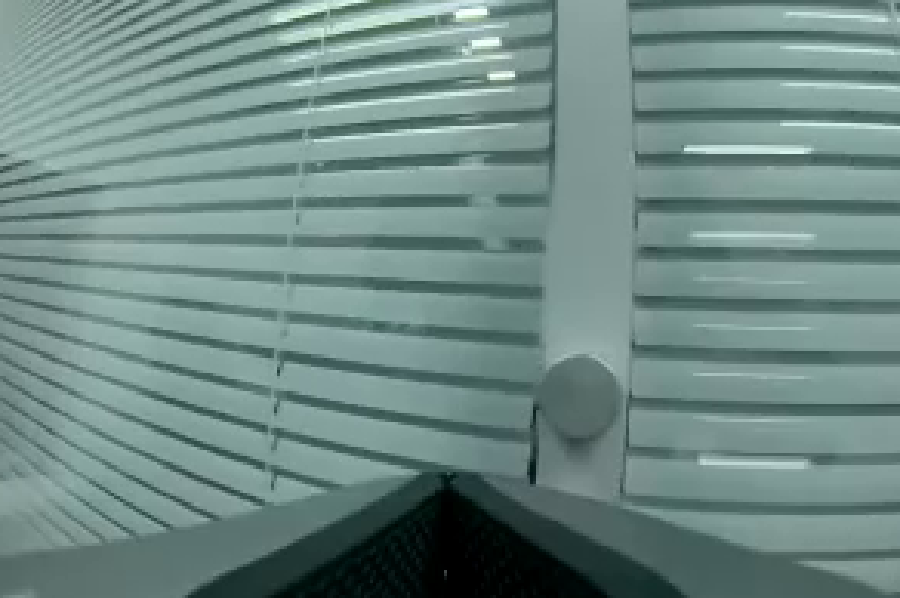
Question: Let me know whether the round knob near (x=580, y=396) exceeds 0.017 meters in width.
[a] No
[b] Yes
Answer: b

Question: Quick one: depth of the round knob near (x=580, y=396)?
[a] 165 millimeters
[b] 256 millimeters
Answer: a

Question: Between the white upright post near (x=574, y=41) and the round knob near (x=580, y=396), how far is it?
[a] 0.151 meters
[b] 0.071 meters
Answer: a

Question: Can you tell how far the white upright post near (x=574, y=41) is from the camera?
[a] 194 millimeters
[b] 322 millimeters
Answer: a

